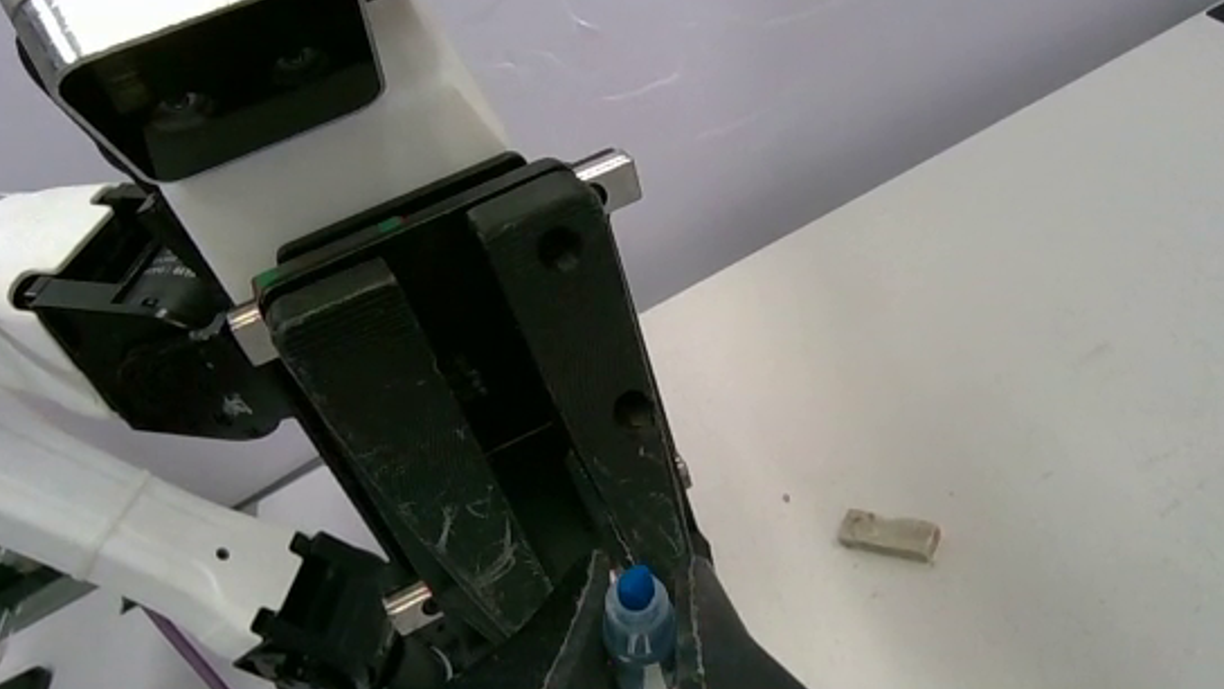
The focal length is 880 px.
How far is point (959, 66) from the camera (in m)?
0.704
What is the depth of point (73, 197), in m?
0.280
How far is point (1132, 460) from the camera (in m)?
0.474
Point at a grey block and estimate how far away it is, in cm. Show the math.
Location: (887, 537)
Edges: (839, 524), (938, 544)
Size in the image = √((938 - 839)² + (544 - 524)²) = 101 px
Physical size ≈ 5.8 cm
Depth = focal length · physical size / size in the image = 880 · 5.8 / 101 = 50.5 cm
